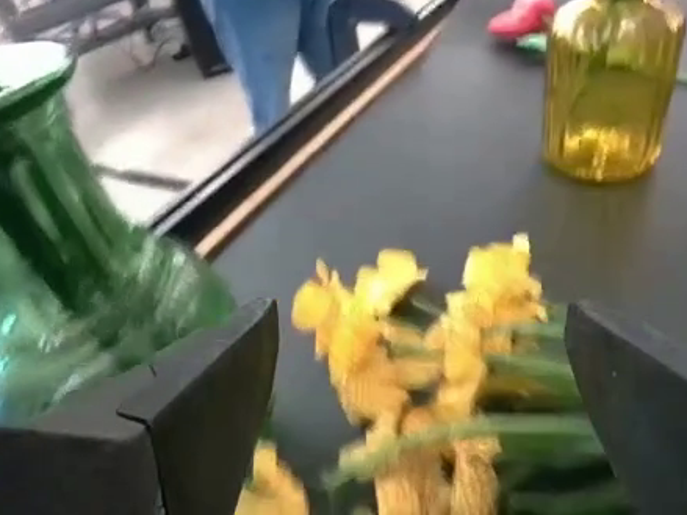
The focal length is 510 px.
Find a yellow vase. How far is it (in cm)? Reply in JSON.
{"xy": [617, 38], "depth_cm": 23.2}
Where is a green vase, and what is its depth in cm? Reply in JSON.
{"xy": [82, 293], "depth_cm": 11.0}
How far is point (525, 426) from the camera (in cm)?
14.4
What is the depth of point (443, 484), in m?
0.135
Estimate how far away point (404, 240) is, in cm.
25.5
